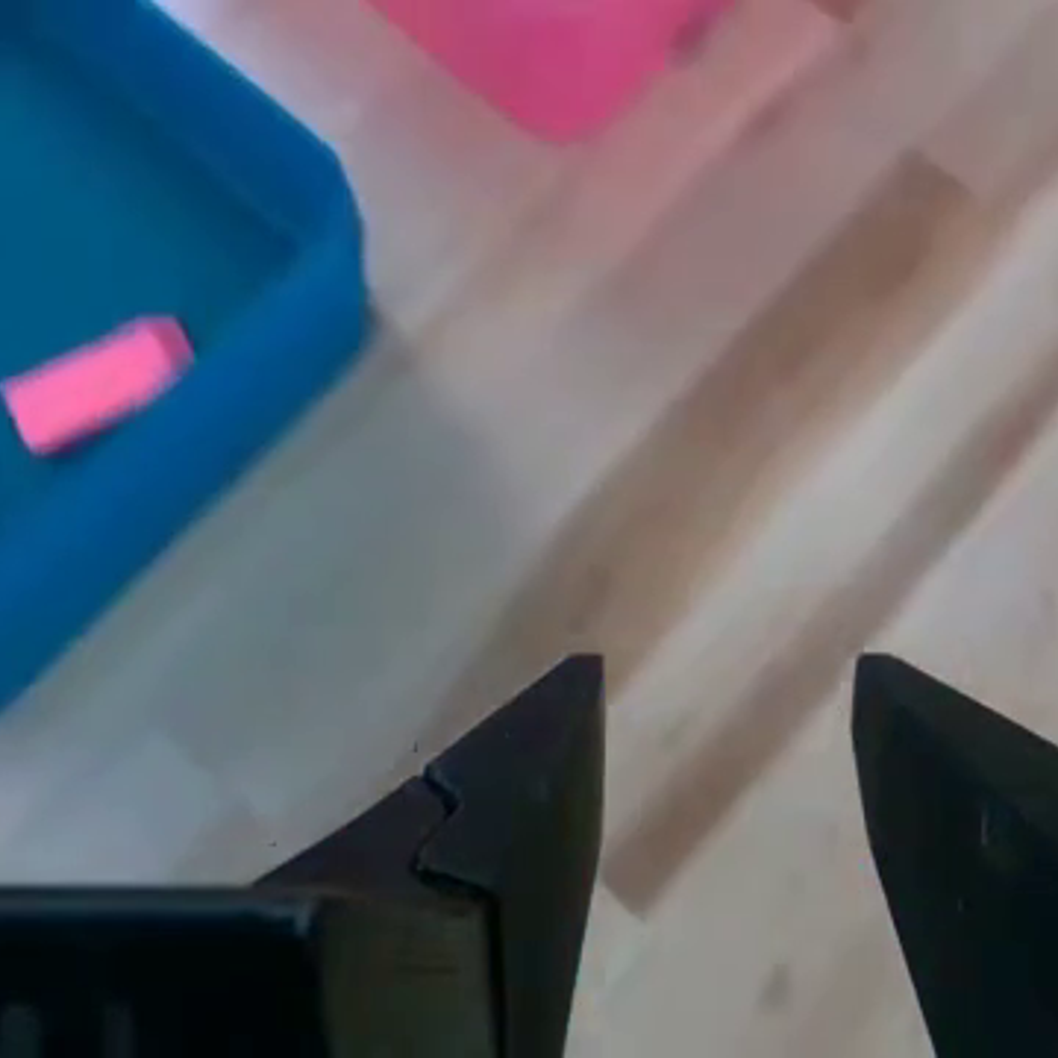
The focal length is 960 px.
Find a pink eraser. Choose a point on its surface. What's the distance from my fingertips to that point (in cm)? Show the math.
Where the fingertips would meet: pixel (748, 703), depth ≈ 11.0 cm
Pink eraser: pixel (86, 386), depth ≈ 26.1 cm
Forward = object depth - fingertip depth = 26.1 - 11.0 = 15.1 cm
Right of the fingertips ≈ -16.8 cm
Down from the fingertips ≈ -6.1 cm
Distance = √(forward² + right² + down²) = √(15.1² + (-16.8)² + (-6.1)²) = 23.4 cm
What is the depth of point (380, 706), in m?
0.258
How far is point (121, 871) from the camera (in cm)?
24.7
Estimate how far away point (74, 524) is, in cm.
21.3
